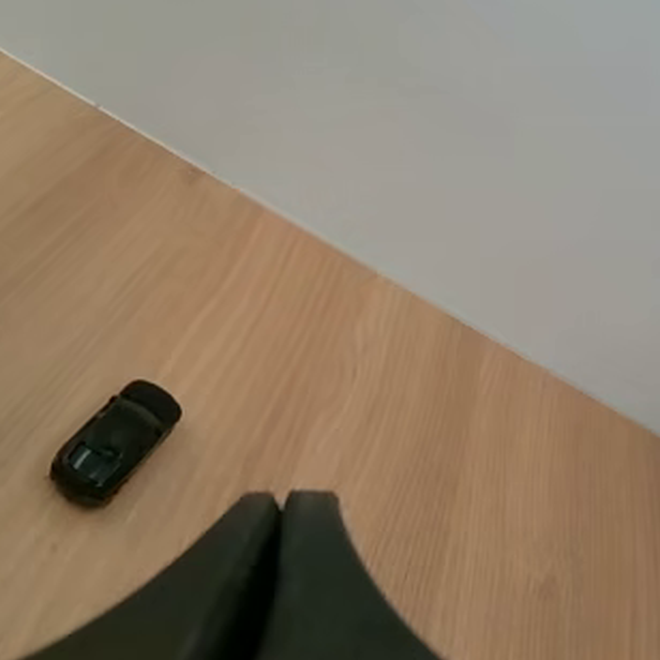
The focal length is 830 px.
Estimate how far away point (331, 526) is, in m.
0.10
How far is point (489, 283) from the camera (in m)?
0.52
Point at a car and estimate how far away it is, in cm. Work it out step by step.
Location: (114, 444)
Opposite edges: (88, 419), (138, 464)
Apparent size = √((138 − 88)² + (464 − 419)²) = 67 px
True size ≈ 2.7 cm
Depth = focal length × true size ÷ apparent size = 830 × 2.7 ÷ 67 = 33.4 cm
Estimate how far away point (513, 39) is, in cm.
43.5
